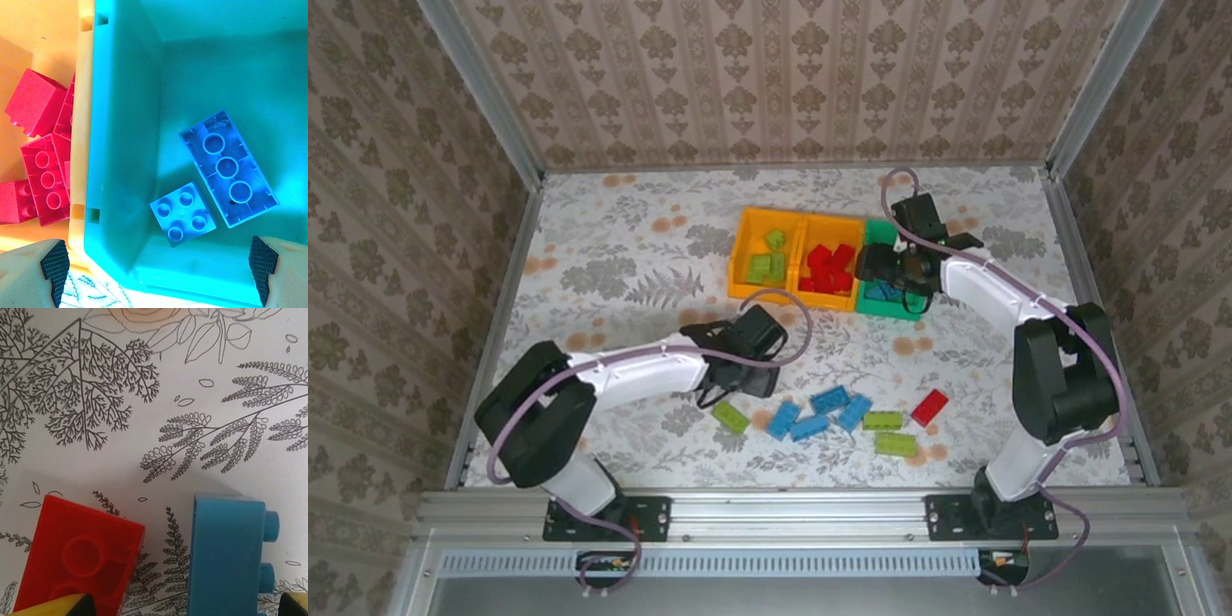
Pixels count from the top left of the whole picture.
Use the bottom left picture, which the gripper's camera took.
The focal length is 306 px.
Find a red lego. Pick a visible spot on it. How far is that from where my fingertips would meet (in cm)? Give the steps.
Where the fingertips would meet: at (186, 607), depth: about 9.4 cm
Red lego: at (81, 565), depth: about 9.6 cm
Ahead = object depth - fingertip depth = 9.6 - 9.4 = 0.2 cm
Right of the fingertips: about -3.3 cm
Down from the fingertips: about -1.2 cm
Distance = sqrt(ahead^2 + right^2 + down^2) = sqrt(0.2^2 + (-3.3)^2 + (-1.2)^2) = 3.5 cm
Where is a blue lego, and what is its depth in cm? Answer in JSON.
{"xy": [229, 582], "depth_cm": 9.1}
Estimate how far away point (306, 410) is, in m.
0.11
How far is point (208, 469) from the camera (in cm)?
11.4
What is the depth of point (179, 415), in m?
0.11
